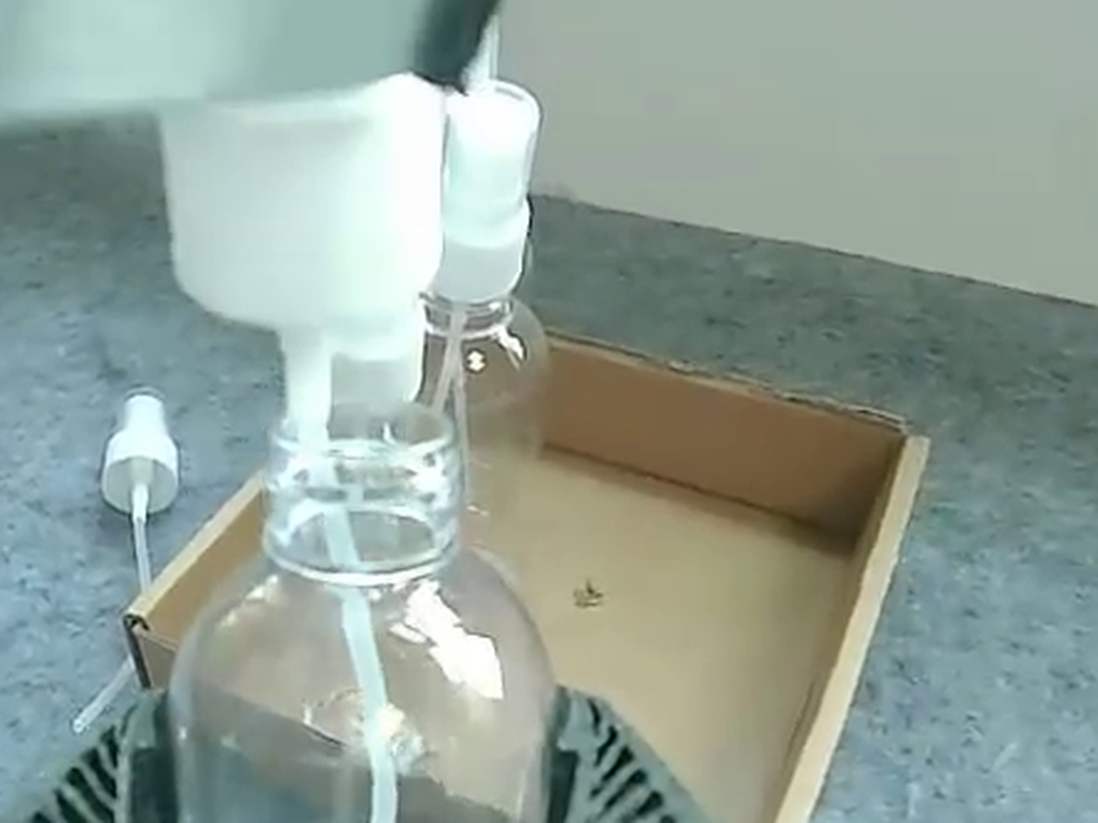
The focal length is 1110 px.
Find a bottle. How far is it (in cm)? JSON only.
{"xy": [359, 705], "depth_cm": 10.5}
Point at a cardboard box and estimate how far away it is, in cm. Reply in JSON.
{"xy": [718, 520], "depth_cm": 33.3}
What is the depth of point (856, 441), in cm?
30.7
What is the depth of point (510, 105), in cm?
20.8
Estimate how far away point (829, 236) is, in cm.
45.0
